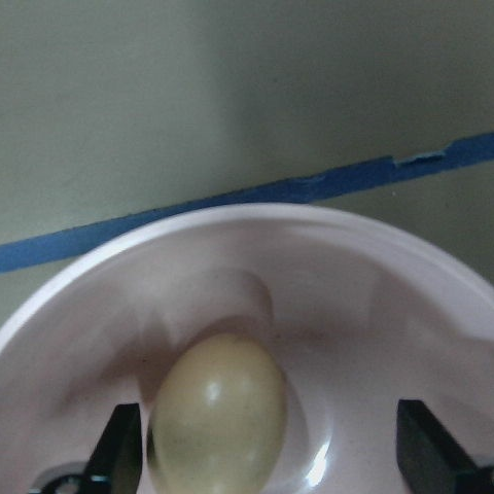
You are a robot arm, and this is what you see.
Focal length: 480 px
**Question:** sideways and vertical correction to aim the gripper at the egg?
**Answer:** left: 1.6 cm / up: 1.2 cm

